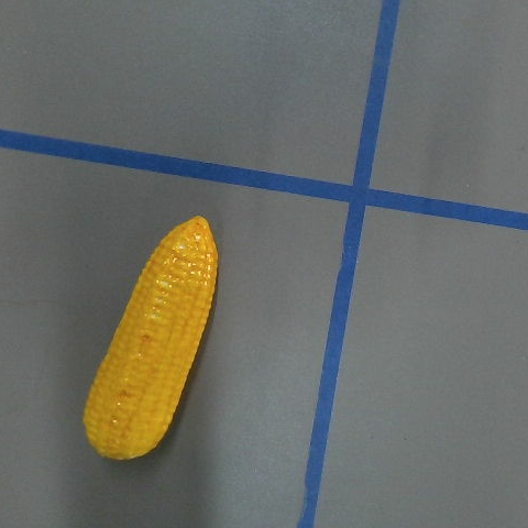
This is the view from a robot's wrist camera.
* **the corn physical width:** 4.3 centimeters
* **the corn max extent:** 13.5 centimeters
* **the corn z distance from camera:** 26.1 centimeters
